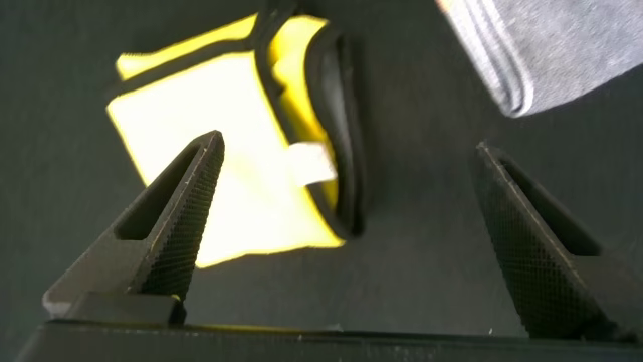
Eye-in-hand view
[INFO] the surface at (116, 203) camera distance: 27.4 cm
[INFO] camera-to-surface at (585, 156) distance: 23.7 cm
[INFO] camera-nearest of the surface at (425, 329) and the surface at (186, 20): the surface at (186, 20)
